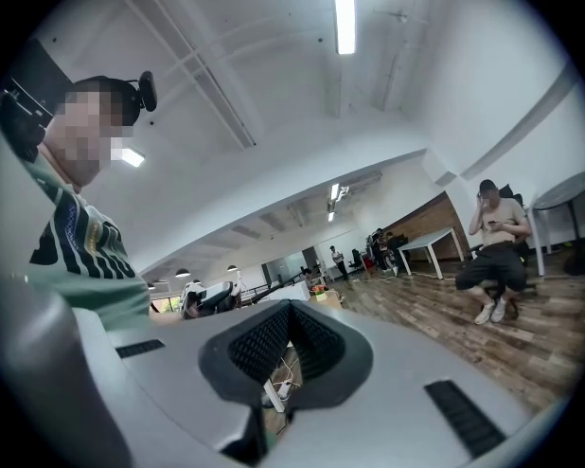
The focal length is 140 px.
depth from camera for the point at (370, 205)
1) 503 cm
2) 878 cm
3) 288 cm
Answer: 1) 503 cm
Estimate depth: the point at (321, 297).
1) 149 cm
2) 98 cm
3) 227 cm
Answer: 1) 149 cm
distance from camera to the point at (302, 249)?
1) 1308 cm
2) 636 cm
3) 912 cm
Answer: 2) 636 cm
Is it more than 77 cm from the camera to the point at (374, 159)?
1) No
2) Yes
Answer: 2) Yes
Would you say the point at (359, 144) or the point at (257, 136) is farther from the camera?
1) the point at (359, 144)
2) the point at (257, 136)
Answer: 2) the point at (257, 136)
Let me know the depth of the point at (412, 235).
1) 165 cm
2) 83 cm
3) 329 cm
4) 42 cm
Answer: 3) 329 cm
